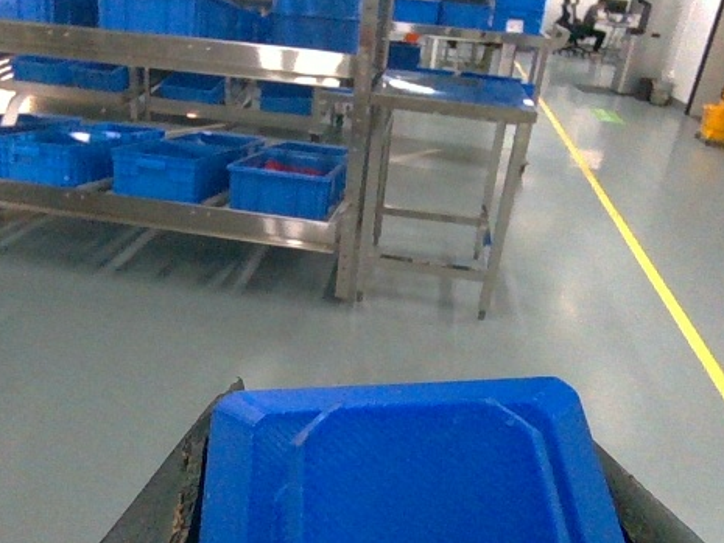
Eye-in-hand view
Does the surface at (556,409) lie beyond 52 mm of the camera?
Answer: Yes.
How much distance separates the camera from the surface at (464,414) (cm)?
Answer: I'd say 7.1 cm.
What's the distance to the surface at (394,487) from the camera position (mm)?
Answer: Approximately 68 mm.
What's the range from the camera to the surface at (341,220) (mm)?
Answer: Somewhere near 2221 mm.
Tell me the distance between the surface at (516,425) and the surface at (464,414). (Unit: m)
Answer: Estimated: 0.006 m.
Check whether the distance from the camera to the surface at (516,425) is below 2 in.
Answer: No.
